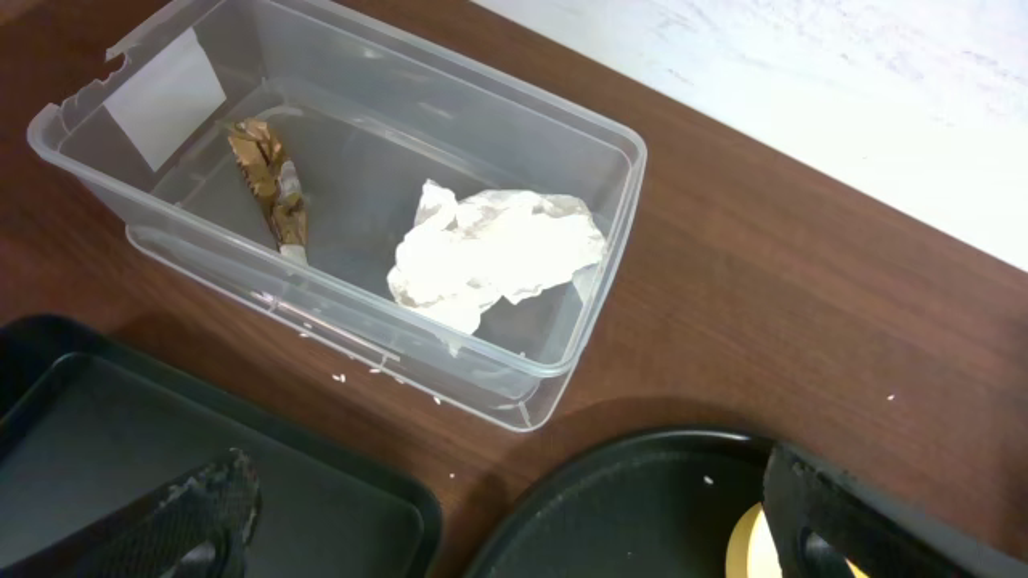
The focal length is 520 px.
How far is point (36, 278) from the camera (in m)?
0.34
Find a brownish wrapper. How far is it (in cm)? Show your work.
Position in the image: (265, 179)
Endpoints: (255, 200), (297, 179)
Size in the image = sqrt((297 - 255)**2 + (200 - 179)**2) = 47 px
Physical size ~ 3.5 cm
Distance = focal length * physical size / size in the image = 520 * 3.5 / 47 = 38.7 cm
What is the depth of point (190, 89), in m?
0.36
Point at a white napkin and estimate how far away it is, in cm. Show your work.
Position in the image: (500, 248)
Endpoints: (396, 253), (583, 268)
Size in the image = sqrt((583 - 396)**2 + (268 - 253)**2) = 188 px
Physical size ~ 12.7 cm
Distance = focal length * physical size / size in the image = 520 * 12.7 / 188 = 35.1 cm
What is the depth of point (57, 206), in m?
0.37
